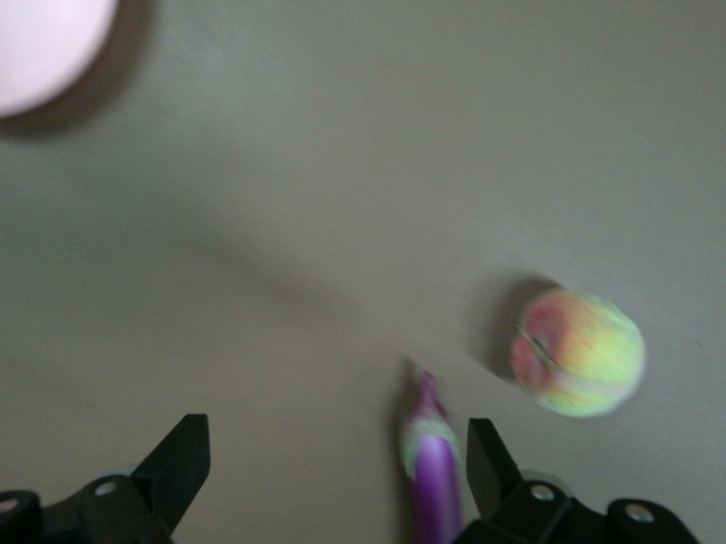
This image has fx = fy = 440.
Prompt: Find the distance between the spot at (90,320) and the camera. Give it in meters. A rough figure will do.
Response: Approximately 0.32 meters.

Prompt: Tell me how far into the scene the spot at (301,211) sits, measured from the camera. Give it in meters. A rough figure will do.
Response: 0.31 meters or so.

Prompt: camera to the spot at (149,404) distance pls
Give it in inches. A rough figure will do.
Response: Its depth is about 13 inches.

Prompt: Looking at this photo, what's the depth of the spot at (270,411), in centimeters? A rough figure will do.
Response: The spot at (270,411) sits about 32 centimeters away.

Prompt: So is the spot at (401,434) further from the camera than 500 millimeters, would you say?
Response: no

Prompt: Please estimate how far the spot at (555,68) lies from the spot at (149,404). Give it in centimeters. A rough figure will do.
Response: Estimated: 37 centimeters.

